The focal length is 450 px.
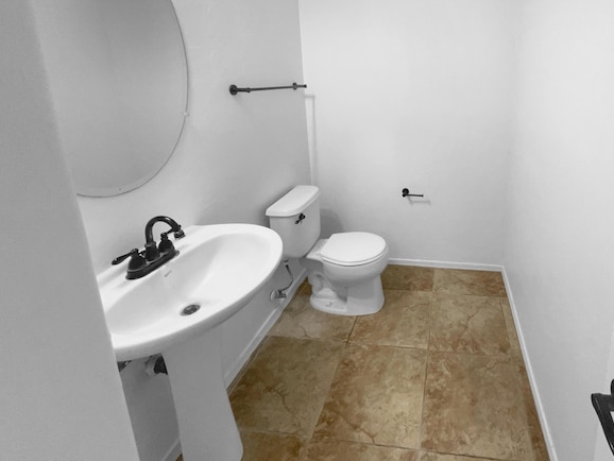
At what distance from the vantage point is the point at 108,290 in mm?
1308

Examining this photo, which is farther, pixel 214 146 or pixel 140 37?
pixel 214 146

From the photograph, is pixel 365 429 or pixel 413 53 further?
pixel 413 53

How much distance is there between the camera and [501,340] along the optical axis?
2.36 meters

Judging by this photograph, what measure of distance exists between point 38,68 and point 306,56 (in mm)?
2740

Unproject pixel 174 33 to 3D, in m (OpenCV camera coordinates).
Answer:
(-0.49, -0.74, 1.70)

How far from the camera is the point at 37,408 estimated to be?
1.41 feet

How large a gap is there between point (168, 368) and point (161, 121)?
0.88 metres

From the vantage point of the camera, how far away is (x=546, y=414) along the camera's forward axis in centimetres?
173

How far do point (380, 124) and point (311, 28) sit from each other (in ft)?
2.50

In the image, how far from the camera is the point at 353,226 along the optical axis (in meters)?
3.31

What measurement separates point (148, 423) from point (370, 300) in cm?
148

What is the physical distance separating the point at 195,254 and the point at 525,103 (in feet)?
6.01

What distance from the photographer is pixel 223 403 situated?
1.62 metres

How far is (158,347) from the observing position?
1.08m

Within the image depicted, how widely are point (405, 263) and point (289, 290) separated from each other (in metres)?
0.94

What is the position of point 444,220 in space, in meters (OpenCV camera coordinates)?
(0.96, -0.07, 3.10)

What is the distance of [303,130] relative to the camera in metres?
3.06

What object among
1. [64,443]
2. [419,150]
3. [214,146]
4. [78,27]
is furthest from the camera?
[419,150]

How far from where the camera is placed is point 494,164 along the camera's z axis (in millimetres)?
2871

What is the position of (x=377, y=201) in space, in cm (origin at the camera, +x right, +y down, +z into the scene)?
(50, -21, 319)

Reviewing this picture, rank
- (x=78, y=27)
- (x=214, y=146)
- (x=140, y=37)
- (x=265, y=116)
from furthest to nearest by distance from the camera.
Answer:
(x=265, y=116), (x=214, y=146), (x=140, y=37), (x=78, y=27)

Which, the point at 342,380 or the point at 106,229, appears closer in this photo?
the point at 106,229
